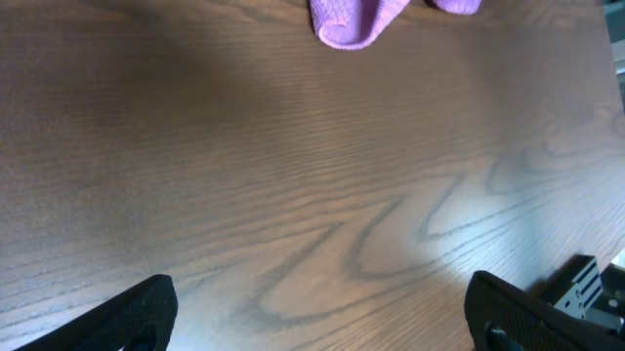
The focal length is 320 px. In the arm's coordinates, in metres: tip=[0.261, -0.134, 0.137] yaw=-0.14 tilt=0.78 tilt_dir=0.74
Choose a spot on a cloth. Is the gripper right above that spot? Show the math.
Cloth: at (350, 20)
Going straight down, the gripper lands at: (200, 244)
Offset right in the picture ≈ 0.125 m
Offset up in the picture ≈ 0.205 m
Picture right, in the arm's axes = (cos(yaw), sin(yaw)) = (cos(-0.14), sin(-0.14)) = (0.990, -0.140)
Picture up, in the arm's axes = (-sin(yaw), cos(yaw)) = (0.140, 0.990)
Move = offset right * picture right + offset up * picture up = 0.125 * (0.990, -0.140) + 0.205 * (0.140, 0.990) = (0.152, 0.185) m
Goal = tip + move = (0.261, -0.134) + (0.152, 0.185) = (0.413, 0.051) m
Distance to move = sqrt(0.152^2 + 0.185^2) = 0.239 m
Lined up (within 0.02 m)? 0.239 >= 0.02, so no
